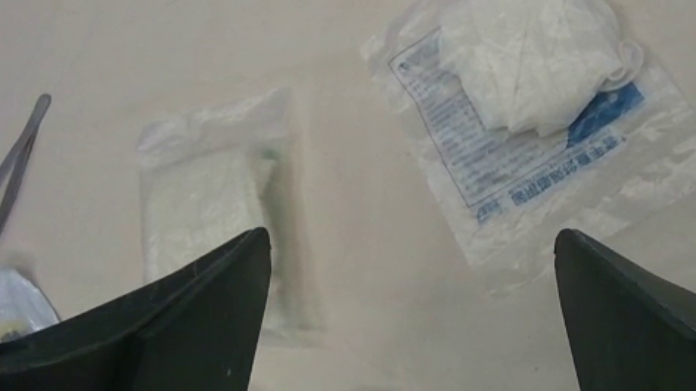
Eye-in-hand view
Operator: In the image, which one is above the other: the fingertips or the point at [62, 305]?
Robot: the fingertips
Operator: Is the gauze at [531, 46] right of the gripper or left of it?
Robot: right
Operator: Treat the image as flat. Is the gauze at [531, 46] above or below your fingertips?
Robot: above
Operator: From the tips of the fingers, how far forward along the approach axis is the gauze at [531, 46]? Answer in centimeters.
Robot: 10.3
